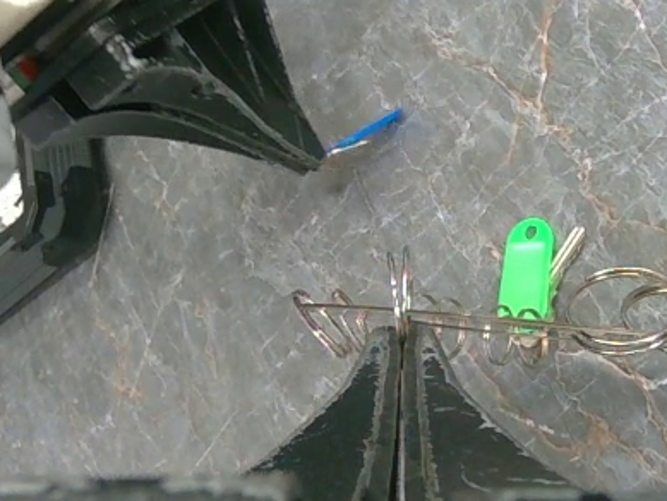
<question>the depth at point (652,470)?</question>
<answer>The estimated depth of point (652,470) from the camera is 261 mm.</answer>
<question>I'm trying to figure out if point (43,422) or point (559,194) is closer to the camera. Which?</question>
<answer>Looking at point (43,422) and point (559,194), the camera sits closer to point (559,194).</answer>
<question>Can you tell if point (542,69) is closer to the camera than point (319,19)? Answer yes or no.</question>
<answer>Yes.</answer>
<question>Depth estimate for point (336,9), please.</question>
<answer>Measured from the camera, point (336,9) is 404 mm away.</answer>
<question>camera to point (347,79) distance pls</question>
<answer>From the viewpoint of this photo, point (347,79) is 391 mm away.</answer>
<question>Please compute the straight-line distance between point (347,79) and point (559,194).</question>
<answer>The actual distance between point (347,79) and point (559,194) is close to 141 mm.</answer>
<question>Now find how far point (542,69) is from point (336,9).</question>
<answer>distance from point (336,9) to point (542,69) is roughly 135 mm</answer>
